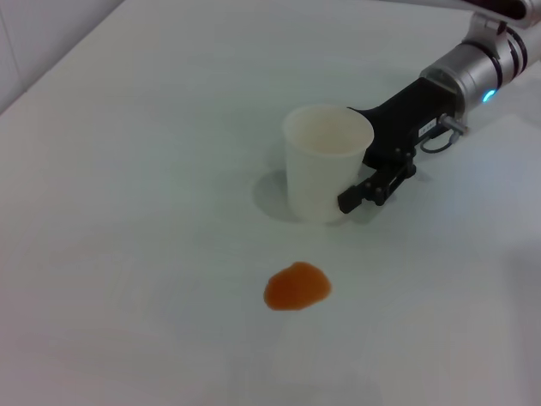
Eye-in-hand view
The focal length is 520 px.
[request] what is distance of the surface at (x=112, y=293) to the camera
Answer in a sentence.
[reply] The distance from the camera to the surface at (x=112, y=293) is 38.5 cm.
[request] I'm checking: the surface at (x=363, y=239) further than 21 cm from the camera? (yes/no)
[reply] Yes.
[request] Find the distance between the surface at (x=411, y=180) and the camera. Answer in a sentence.
[reply] The surface at (x=411, y=180) is at a depth of 50.6 cm.
